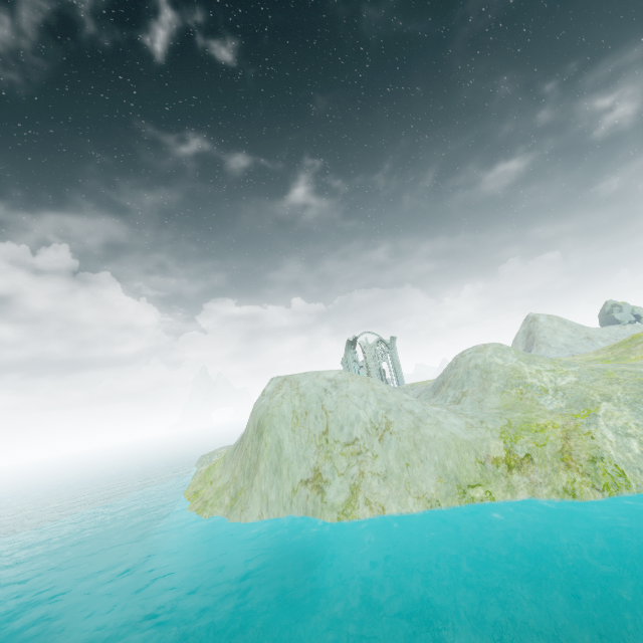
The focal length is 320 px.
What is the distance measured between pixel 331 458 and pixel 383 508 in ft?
14.2

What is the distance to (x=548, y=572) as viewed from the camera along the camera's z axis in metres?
12.5

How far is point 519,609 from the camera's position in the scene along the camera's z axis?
1170cm

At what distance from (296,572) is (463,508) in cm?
933

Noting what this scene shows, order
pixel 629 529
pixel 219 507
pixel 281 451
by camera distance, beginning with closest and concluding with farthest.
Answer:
1. pixel 629 529
2. pixel 281 451
3. pixel 219 507

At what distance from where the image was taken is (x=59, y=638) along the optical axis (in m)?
16.8

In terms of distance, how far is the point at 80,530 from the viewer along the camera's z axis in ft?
113

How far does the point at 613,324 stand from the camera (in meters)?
62.1

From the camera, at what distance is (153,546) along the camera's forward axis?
23922mm

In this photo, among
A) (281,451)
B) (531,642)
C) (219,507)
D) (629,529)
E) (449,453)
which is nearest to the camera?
(531,642)

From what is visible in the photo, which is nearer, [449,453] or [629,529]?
[629,529]

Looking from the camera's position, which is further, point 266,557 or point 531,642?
point 266,557

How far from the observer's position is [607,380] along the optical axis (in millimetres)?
19438

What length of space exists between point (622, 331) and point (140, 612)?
78588 millimetres

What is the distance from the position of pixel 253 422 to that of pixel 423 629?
1581cm

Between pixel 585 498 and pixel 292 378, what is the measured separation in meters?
18.7

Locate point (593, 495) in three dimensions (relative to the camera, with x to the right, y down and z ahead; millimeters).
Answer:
(11755, 7540, 13906)

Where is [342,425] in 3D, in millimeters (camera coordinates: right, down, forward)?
(1366, 6898, 21328)

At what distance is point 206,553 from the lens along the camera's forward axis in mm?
19438

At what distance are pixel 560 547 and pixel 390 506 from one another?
283 inches

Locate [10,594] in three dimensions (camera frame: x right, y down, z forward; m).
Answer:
(-21.11, 18.52, 21.83)

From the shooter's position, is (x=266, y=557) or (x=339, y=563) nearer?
(x=339, y=563)

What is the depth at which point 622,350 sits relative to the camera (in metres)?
28.3
